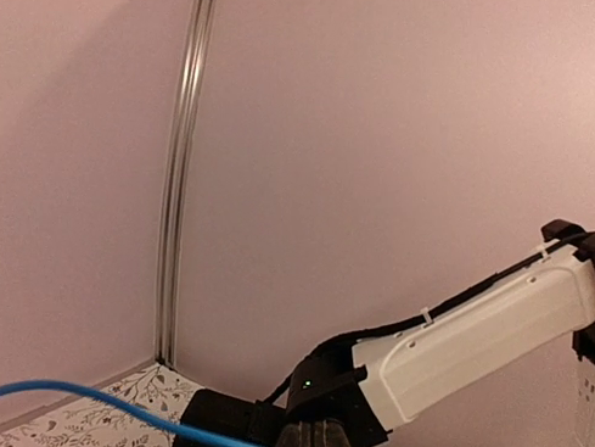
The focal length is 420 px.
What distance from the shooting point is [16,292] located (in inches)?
20.07

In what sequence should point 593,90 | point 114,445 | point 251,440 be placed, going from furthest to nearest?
point 114,445 → point 593,90 → point 251,440

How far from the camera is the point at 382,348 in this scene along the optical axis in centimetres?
27.0

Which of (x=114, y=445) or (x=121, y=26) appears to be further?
(x=121, y=26)

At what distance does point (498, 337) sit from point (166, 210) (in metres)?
0.661

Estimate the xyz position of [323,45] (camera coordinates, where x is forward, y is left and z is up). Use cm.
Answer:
(63.1, -4.0, 28.8)

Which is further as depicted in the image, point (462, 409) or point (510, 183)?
point (462, 409)

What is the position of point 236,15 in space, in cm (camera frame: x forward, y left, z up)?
(69.9, 11.5, 38.5)

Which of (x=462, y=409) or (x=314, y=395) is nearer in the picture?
(x=314, y=395)

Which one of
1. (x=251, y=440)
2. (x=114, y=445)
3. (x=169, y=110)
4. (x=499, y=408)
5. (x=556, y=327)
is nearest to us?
(x=556, y=327)

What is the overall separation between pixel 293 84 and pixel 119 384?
607 millimetres

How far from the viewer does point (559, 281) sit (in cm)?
23.4

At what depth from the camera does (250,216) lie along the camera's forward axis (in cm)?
71.5

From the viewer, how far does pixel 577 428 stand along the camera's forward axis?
0.949 feet

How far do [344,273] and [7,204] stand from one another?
0.514m

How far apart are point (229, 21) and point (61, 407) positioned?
2.423ft

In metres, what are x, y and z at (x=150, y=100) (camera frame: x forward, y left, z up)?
(0.680, 0.260, 0.216)

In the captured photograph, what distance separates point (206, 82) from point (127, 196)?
257 mm

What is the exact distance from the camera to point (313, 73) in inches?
25.30

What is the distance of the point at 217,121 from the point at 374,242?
35.7 centimetres

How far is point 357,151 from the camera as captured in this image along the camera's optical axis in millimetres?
622

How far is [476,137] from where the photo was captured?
542 millimetres

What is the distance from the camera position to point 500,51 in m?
0.513
